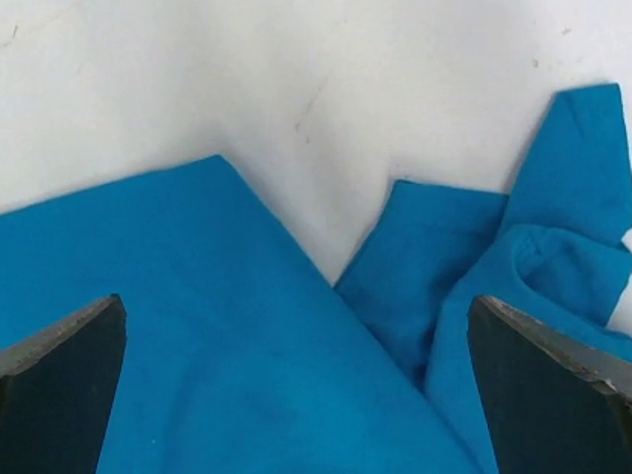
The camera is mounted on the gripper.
Operator: Work out how far the sleeve at pixel x=567, y=240 is from the camera's viewpoint. Report lengths in inches.
Robot: approx. 9.3 inches
Operator: What depth does the camera see the spot at pixel x=248, y=262 at (inches)?
Robot: approx. 10.5 inches
Operator: What depth does the camera see the spot at pixel x=278, y=342 at (inches)?
Robot: approx. 10.5 inches
Operator: What depth would a depth sensor at the camera report for the spot at pixel x=535, y=110 (inches)?
Robot: approx. 10.2 inches
Operator: Tell me how far into the scene the spot at pixel x=90, y=388 sits, measured from the camera. Report lengths in inches.
Robot: approx. 4.8 inches
Operator: Camera distance of the spot at pixel x=444, y=173 (inches)?
Robot: approx. 10.4 inches
